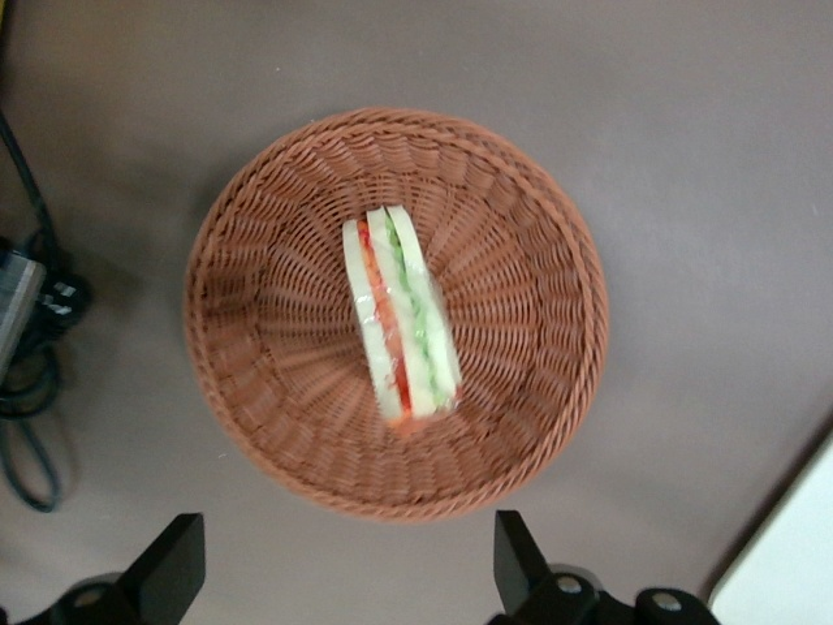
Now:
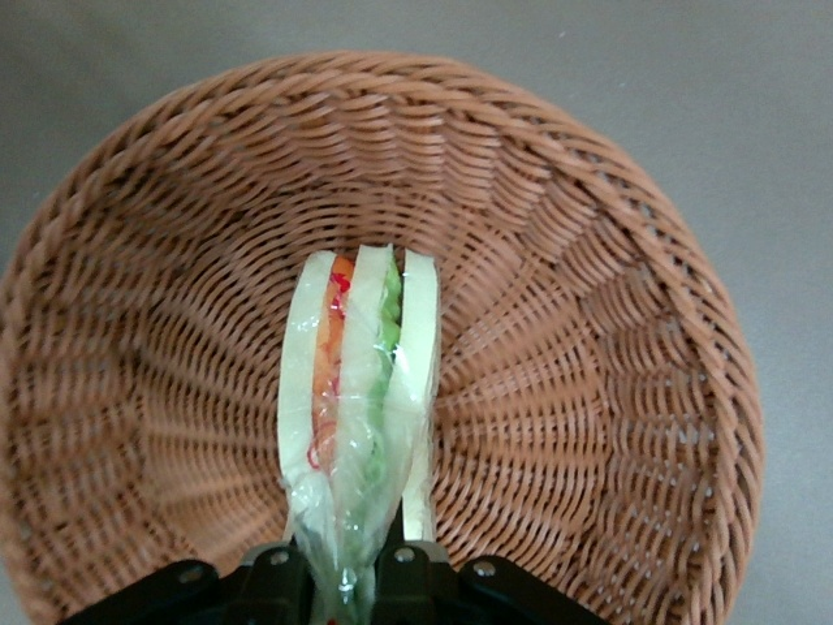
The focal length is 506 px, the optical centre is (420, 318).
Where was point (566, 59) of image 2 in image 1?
[429, 64]
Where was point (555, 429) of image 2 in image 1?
[500, 276]
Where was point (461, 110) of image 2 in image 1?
[380, 130]
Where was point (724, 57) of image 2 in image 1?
[517, 30]
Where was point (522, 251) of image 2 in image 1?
[445, 186]
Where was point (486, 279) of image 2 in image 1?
[430, 209]
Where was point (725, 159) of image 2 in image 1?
[540, 88]
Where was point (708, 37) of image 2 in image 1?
[504, 21]
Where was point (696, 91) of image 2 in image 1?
[509, 55]
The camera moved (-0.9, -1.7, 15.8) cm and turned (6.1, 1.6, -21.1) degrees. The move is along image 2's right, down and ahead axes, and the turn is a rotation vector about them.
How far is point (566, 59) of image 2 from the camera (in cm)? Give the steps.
Same point in image 1: (429, 64)
Lens distortion: small
With the camera's turn undone = (429, 64) rotated by (-6.1, -1.6, 21.1) degrees = (492, 144)
Disparity in y = 144 − 59 = 85 px
Pixels from centre = 144 − 318 = -174 px
Depth = (focal length × move down − pixels from centre × move ahead) ÷ disparity = (506 × (-1.7) − (-174) × 15.8) ÷ 85 = (-860.2 − (-2749.2)) ÷ 85 = 1889 ÷ 85 = 22.2 cm
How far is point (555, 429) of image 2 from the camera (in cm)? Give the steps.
Same point in image 1: (500, 276)
Lens distortion: small
With the camera's turn undone = (500, 276) rotated by (-6.1, -1.6, 21.1) degrees = (486, 358)
Disparity in y = 358 − 429 = -71 px
Pixels from centre = 358 − 318 = 40 px
Depth = (focal length × move down − pixels from centre × move ahead) ÷ disparity = (506 × (-1.7) − 40 × 15.8) ÷ (-71) = (-860.2 − 632) ÷ (-71) = -1492.2 ÷ (-71) = 21.0 cm
